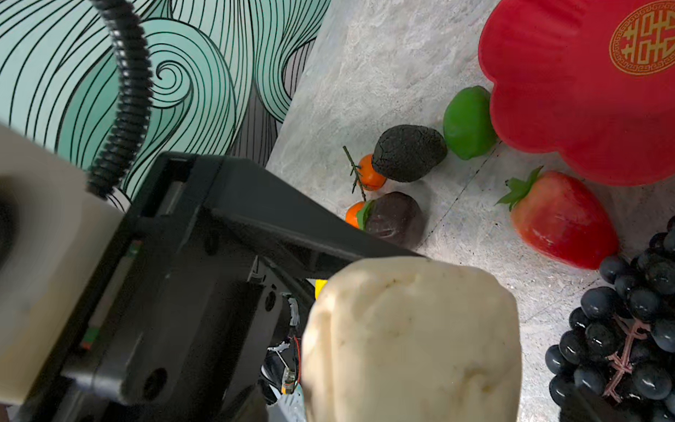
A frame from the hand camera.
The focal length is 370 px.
Out of the spot at [321, 375] and the strawberry located at [563, 218], which is closer in?
a: the strawberry located at [563, 218]
b: the spot at [321, 375]

b

How far is the spot at [216, 75] to the strawberry located at [563, 218]?
a: 25 in
b: 13 in

a

Between the spot at [667, 375] and the spot at [308, 40], what's the distance?
a: 29 in
b: 14 in

a

I want to know how far the spot at [308, 40] is from the camera.
a: 30 in
b: 52 in

a

